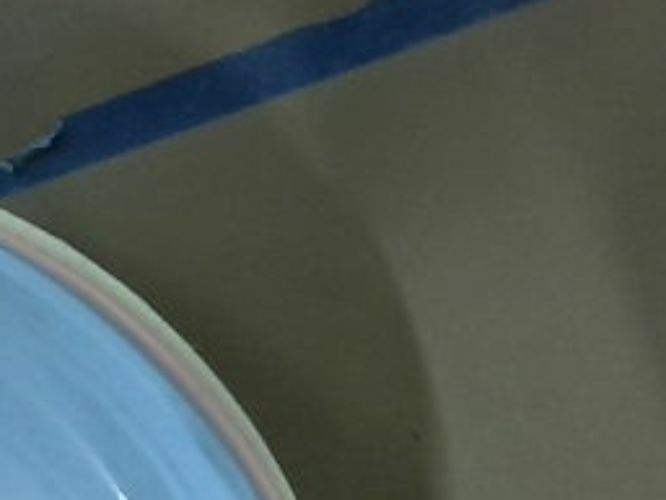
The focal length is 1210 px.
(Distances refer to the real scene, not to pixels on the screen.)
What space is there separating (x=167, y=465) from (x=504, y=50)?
9.3 cm

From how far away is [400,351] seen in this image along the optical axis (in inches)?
8.81

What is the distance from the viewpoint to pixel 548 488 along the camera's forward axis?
0.745 ft

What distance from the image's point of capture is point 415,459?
228mm

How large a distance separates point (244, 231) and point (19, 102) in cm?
4.8

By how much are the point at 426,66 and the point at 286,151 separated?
0.03 meters

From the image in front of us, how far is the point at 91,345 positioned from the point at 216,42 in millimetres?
58

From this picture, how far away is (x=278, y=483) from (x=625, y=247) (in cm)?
7.3

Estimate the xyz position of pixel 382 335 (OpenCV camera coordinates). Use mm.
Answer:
(9, 16, 224)

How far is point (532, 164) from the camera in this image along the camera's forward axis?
216 mm

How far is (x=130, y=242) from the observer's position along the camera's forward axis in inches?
8.80

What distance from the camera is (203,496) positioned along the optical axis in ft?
0.69

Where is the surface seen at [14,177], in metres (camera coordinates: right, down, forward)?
(-0.060, -0.014, 0.223)

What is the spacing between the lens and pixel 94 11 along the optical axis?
0.708ft

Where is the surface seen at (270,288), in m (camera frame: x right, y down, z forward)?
(-0.012, 0.007, 0.223)

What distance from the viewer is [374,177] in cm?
21.8

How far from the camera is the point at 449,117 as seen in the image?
0.706 feet

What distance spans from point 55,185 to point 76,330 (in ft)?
0.11
